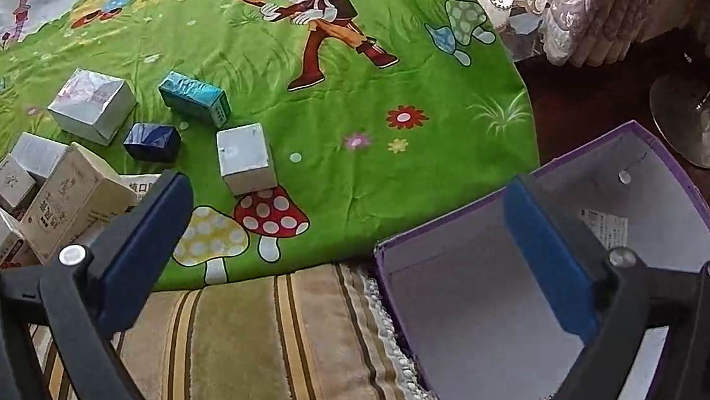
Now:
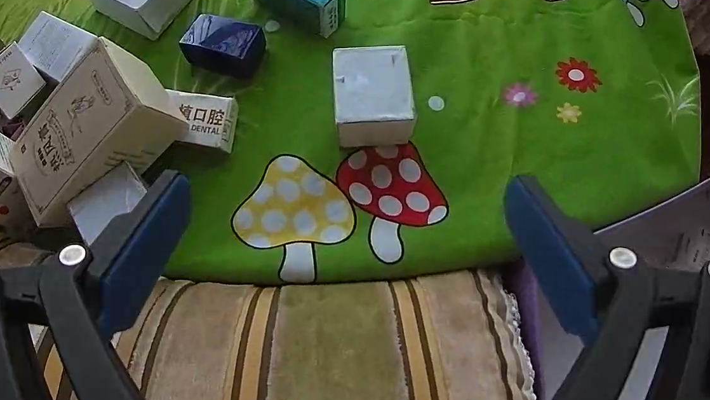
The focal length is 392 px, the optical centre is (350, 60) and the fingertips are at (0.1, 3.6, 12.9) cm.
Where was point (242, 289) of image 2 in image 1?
[176, 293]
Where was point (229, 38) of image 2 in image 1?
[157, 137]
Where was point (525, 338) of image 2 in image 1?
[386, 304]
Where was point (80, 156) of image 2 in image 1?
[70, 215]
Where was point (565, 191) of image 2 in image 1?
[399, 201]
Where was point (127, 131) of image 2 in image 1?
[98, 197]
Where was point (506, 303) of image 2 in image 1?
[363, 281]
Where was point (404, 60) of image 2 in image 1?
[260, 131]
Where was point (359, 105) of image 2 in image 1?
[235, 164]
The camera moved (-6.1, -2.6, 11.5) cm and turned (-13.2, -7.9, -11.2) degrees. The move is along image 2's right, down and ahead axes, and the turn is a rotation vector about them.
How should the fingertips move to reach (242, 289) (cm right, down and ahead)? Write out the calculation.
Same point in image 1: (176, 293)
Lens distortion: too large to triangulate
Depth by eye ≈ 16.4 cm
Right of the camera ≈ -5.3 cm
Down from the camera ≈ 11.3 cm
Offset = (right, down, depth) − fingertips = (-5.3, 11.3, 16.4) − (0.1, 3.6, 12.9) = (-5.4, 7.7, 3.5) cm
Between the fingers? no
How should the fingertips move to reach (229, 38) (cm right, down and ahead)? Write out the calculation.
Same point in image 1: (157, 137)
Lens distortion: too large to triangulate
Depth by eye ≈ 23.1 cm
Right of the camera ≈ -7.4 cm
Down from the camera ≈ -1.4 cm
Offset = (right, down, depth) − fingertips = (-7.4, -1.4, 23.1) − (0.1, 3.6, 12.9) = (-7.5, -5.0, 10.2) cm
Between the fingers? no
